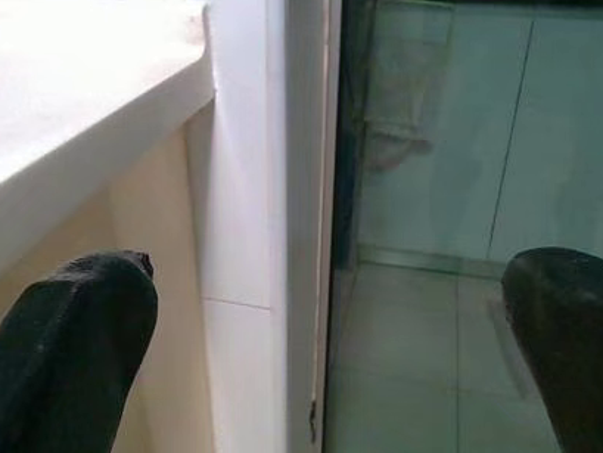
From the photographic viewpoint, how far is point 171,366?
1.666 feet

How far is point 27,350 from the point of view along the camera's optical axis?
2.57 inches

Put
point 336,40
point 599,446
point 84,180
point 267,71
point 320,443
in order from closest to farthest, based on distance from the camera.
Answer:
point 599,446
point 84,180
point 267,71
point 336,40
point 320,443

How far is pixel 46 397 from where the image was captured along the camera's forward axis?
2.47 inches

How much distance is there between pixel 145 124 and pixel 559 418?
0.326 metres

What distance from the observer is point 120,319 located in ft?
0.281

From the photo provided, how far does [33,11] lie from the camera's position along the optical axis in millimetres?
473

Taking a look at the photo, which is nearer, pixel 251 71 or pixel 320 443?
pixel 251 71

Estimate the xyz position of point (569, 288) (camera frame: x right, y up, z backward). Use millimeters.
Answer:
(36, -8, -83)

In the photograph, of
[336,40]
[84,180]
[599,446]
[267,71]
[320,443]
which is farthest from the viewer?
[320,443]

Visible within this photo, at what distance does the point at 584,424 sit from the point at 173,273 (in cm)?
42.8

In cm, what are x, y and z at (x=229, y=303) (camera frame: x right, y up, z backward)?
(-6.7, -7.1, -56.3)

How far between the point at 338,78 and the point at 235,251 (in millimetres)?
212

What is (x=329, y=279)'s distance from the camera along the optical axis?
760mm

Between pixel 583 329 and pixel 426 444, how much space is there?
34.79 inches

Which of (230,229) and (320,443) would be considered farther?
(320,443)

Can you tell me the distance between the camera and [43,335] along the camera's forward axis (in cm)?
6.7

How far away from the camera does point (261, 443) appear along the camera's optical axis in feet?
2.156

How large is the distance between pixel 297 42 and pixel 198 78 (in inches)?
3.53

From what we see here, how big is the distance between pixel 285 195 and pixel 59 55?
0.205 m

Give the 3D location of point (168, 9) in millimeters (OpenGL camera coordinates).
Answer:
(-98, 161, -441)

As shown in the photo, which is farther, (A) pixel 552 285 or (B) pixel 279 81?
(B) pixel 279 81

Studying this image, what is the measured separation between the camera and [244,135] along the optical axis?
0.477 m
